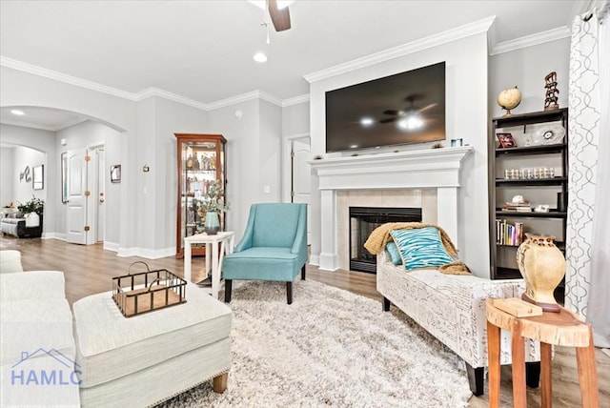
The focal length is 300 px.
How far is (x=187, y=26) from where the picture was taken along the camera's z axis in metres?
2.96

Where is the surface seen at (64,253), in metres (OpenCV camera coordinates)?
(-4.25, 0.87, 5.28)

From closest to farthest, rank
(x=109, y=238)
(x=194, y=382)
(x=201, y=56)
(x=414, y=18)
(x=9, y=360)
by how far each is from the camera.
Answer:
(x=9, y=360) < (x=194, y=382) < (x=414, y=18) < (x=201, y=56) < (x=109, y=238)

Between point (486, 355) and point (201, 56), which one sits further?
point (201, 56)

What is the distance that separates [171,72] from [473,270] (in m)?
4.44

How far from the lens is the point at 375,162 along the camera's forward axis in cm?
350

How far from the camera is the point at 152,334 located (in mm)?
1199

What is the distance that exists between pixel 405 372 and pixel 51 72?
17.3 ft

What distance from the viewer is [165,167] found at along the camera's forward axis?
4.91m

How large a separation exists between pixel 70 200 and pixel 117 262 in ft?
11.7

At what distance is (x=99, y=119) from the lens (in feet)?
14.9

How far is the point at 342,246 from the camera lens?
3945 mm

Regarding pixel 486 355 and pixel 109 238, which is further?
pixel 109 238

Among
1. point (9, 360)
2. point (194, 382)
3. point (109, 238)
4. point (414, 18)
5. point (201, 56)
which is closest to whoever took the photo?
point (9, 360)

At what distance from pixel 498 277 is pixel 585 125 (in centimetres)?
163

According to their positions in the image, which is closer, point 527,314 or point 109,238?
point 527,314

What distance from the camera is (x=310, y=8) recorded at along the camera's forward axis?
106 inches

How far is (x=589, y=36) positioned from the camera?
7.16 ft

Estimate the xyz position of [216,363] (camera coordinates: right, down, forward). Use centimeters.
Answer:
(-41, 75, 139)

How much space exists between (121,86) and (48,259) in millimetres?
2950

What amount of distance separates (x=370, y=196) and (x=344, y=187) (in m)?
0.34

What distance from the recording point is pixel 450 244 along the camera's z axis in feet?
7.71

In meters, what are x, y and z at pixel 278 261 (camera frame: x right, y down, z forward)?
(-0.23, 0.50, 2.58)
